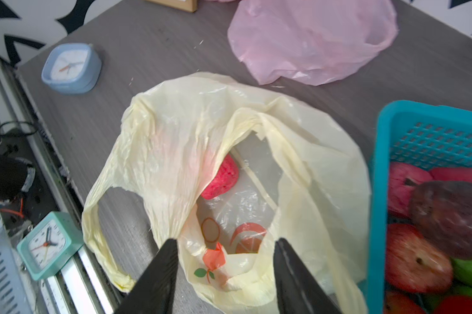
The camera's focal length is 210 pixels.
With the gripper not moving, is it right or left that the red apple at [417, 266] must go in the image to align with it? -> left
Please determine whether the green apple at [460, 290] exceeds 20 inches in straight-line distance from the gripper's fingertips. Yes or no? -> no
